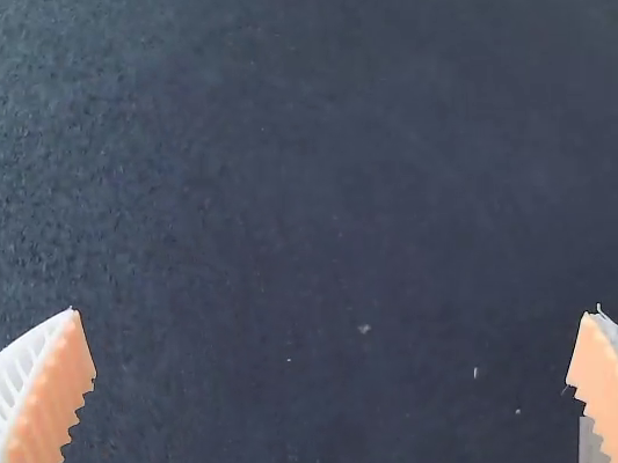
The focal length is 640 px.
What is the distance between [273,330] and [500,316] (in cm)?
10.3

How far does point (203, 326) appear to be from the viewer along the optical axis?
0.902 ft

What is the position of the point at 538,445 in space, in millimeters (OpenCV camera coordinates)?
(104, 98, 262)

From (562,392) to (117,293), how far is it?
0.210 metres

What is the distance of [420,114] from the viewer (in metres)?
0.315

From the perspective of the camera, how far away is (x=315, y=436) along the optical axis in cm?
26.1

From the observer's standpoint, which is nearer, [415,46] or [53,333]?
[53,333]

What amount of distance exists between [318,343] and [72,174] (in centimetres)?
14.5

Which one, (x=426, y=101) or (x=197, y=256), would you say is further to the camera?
(x=426, y=101)

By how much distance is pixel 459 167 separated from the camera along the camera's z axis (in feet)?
1.004

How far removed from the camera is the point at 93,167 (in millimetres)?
297

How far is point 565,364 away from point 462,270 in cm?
6.8

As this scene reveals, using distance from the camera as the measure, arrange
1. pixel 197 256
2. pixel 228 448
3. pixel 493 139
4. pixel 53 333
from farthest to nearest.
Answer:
pixel 493 139
pixel 197 256
pixel 228 448
pixel 53 333

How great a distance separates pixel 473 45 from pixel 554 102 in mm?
55

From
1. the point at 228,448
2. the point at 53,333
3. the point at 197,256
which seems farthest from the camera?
the point at 197,256

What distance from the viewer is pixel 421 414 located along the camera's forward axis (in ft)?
0.871

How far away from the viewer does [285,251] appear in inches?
11.33

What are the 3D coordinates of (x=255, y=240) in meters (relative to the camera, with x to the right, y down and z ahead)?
(-0.024, 0.004, 0.289)

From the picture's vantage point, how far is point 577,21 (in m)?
0.344

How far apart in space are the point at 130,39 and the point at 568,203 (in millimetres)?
248

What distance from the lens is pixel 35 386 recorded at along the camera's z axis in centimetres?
10.2

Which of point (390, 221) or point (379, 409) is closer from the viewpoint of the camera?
point (379, 409)

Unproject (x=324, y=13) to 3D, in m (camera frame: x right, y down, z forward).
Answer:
(0.007, -0.120, 0.334)
